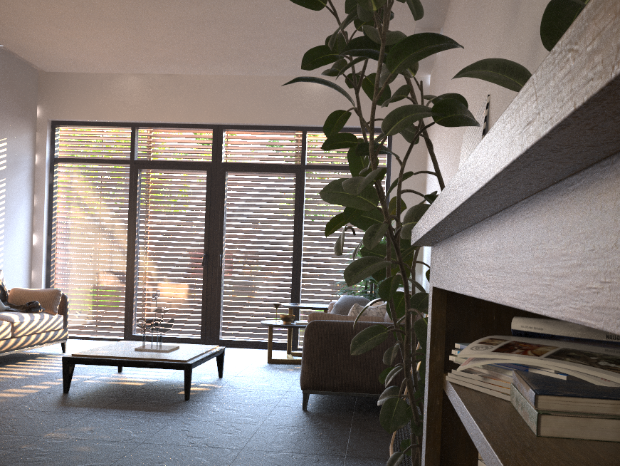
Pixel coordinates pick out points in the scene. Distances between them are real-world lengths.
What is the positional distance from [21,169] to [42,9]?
2.65 m

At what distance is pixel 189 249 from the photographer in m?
8.45

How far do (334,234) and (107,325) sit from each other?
3.30 m

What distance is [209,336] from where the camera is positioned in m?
8.28

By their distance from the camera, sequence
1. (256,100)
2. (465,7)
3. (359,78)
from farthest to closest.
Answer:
(256,100) → (465,7) → (359,78)

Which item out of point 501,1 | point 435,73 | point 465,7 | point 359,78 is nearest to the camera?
point 359,78

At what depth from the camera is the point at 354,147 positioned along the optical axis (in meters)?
2.73

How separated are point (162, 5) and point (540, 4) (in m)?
4.45

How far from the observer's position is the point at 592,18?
0.78ft

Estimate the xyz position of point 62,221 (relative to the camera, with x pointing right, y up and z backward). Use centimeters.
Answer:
(-335, 15, -866)

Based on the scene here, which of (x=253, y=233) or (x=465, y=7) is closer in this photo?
(x=465, y=7)

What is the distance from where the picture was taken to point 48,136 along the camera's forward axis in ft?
28.3

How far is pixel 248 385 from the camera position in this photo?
5614 millimetres

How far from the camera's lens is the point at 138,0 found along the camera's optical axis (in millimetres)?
5905

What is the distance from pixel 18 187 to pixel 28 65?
5.19 feet

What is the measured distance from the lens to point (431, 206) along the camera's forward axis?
0.95 meters

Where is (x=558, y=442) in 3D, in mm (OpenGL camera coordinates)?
(335, -281, -821)

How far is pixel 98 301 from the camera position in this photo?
28.0 feet

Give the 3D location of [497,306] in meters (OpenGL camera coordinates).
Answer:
(0.43, -0.17, -1.42)

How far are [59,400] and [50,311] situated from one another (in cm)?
246

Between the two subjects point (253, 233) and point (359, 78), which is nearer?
point (359, 78)

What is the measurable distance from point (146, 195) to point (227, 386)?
3845 mm

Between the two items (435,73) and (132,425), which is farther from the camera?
(435,73)
